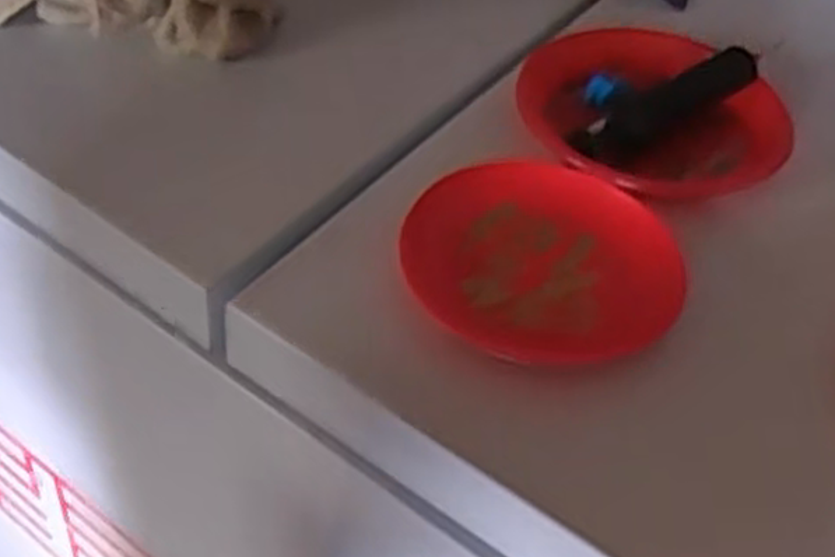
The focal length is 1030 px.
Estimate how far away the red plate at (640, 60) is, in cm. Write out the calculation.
Edge pixels: (529, 54), (780, 168)
Real span ≈ 17.3 cm
Span in pixels = √((780 − 529)² + (168 − 54)²) = 276 px
Depth = focal length × real span / span in pixels = 1030 × 17.3 / 276 = 64.6 cm
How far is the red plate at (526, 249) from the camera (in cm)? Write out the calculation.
Edge pixels: (398, 265), (686, 265)
Real span ≈ 15.3 cm
Span in pixels = 686 − 398 = 288 px
Depth = focal length × real span / span in pixels = 1030 × 15.3 / 288 = 54.7 cm
